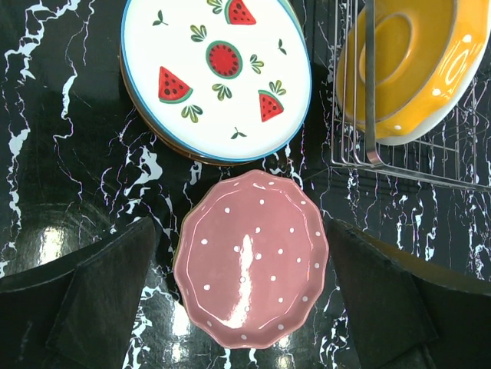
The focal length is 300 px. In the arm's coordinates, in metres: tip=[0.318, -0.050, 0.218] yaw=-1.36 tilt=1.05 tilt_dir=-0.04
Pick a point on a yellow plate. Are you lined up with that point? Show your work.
Yellow plate: pixel (430, 42)
Going straight down, the gripper lands at: (169, 226)
Offset right in the image ≈ 0.210 m
Offset up in the image ≈ 0.180 m
Image right, in the arm's axes = (cos(yaw), sin(yaw)) = (cos(-1.36), sin(-1.36)) = (0.209, -0.978)
Image up, in the arm's axes = (-sin(yaw), cos(yaw)) = (0.978, 0.209)
Move = offset right × image right + offset up × image up = 0.210 × (0.209, -0.978) + 0.180 × (0.978, 0.209) = (0.220, -0.168) m
New position = tip + move = (0.318, -0.050) + (0.220, -0.168) = (0.538, -0.218) m
Length of the move = √(0.220² + (-0.168)²) = 0.277 m
Lined up (within 0.02 m)? 0.277 ≥ 0.02, so no
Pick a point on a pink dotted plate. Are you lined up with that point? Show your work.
Pink dotted plate: pixel (251, 259)
Going straight down, the gripper lands at: (169, 226)
Offset right in the image ≈ 0.089 m
Offset up in the image ≈ -0.037 m
Image right, in the arm's axes = (cos(yaw), sin(yaw)) = (cos(-1.36), sin(-1.36)) = (0.209, -0.978)
Image up, in the arm's axes = (-sin(yaw), cos(yaw)) = (0.978, 0.209)
Move = offset right × image right + offset up × image up = 0.089 × (0.209, -0.978) + (-0.037) × (0.978, 0.209) = (-0.018, -0.095) m
New position = tip + move = (0.318, -0.050) + (-0.018, -0.095) = (0.300, -0.145) m
Length of the move = √((-0.018)² + (-0.095)²) = 0.097 m
Lined up (within 0.02 m)? 0.097 ≥ 0.02, so no
